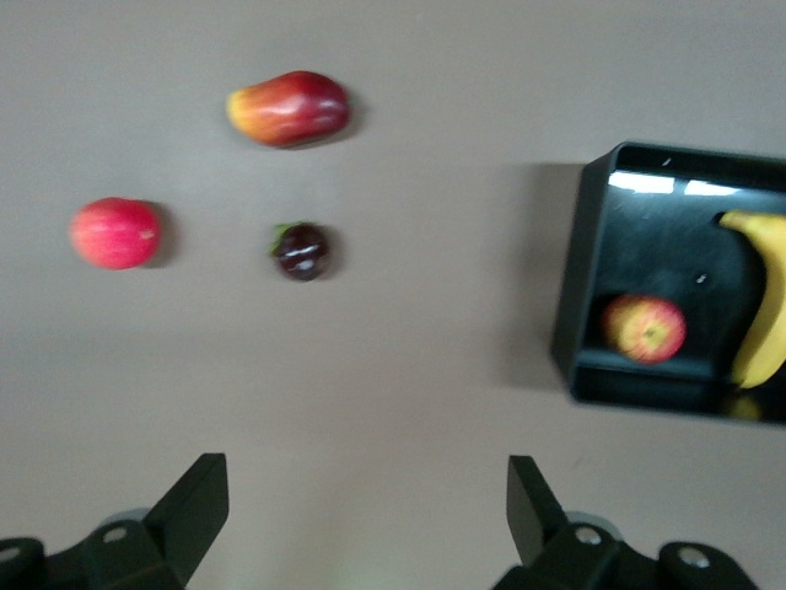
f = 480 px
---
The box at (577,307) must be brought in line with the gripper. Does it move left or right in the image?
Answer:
left
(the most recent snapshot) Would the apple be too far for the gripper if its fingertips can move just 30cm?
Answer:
yes
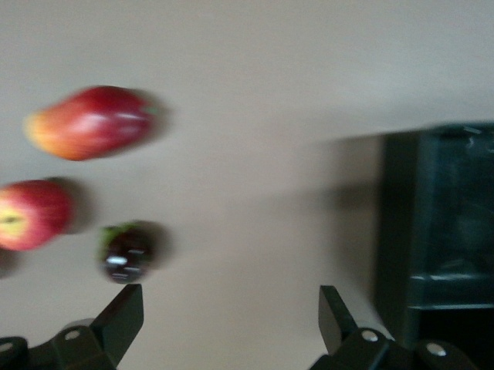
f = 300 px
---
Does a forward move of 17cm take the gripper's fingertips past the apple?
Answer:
yes
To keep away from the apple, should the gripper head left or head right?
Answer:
right
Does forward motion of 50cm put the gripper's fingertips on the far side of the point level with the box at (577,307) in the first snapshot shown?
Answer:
yes
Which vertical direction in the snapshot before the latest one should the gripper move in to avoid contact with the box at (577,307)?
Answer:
down
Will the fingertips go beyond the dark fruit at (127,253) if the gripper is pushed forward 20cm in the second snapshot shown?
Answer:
yes
